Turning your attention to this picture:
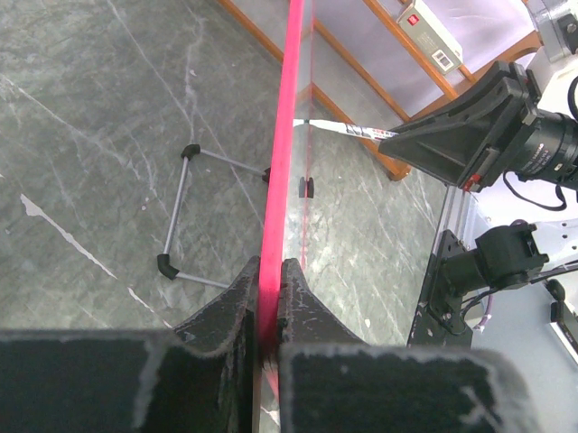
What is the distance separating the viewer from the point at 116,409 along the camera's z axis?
31mm

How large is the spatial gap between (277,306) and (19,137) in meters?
0.331

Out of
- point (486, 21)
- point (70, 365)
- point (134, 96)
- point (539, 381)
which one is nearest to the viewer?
point (70, 365)

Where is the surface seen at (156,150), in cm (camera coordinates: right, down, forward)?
(-13.8, -6.9, 40.7)

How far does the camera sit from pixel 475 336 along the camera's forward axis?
636 mm

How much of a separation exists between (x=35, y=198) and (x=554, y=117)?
428 millimetres

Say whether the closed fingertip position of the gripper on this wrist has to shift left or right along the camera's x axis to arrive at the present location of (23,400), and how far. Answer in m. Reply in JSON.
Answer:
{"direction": "left", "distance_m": 0.016}

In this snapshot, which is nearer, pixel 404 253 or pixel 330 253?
pixel 330 253

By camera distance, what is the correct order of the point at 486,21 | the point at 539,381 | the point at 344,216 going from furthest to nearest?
the point at 539,381 → the point at 486,21 → the point at 344,216

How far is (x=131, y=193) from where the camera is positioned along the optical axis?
0.370 meters

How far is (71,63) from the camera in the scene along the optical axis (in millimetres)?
386

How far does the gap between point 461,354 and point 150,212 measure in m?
0.371

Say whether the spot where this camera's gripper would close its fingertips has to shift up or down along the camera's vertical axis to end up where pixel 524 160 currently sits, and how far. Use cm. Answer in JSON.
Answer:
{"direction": "up", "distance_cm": 6.6}

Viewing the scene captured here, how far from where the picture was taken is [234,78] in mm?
527

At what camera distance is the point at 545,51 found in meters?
0.290

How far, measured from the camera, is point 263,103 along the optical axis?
544 mm

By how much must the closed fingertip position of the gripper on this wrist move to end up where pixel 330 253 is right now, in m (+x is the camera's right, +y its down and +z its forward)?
(0.059, 0.030, 0.356)

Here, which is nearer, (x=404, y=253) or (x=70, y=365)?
(x=70, y=365)

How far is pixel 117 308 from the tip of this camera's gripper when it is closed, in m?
0.227

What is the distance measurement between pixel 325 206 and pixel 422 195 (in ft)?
0.886

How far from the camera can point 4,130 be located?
0.322 meters

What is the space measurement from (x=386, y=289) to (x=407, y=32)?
37.0 centimetres

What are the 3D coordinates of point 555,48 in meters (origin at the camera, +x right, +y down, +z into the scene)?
(0.194, -0.123, 0.280)

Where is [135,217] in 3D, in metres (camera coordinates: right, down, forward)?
(-0.143, 0.001, 0.362)

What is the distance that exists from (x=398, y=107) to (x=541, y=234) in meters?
0.370

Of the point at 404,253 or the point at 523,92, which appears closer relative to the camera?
the point at 523,92

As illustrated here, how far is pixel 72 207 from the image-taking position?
1.087 feet
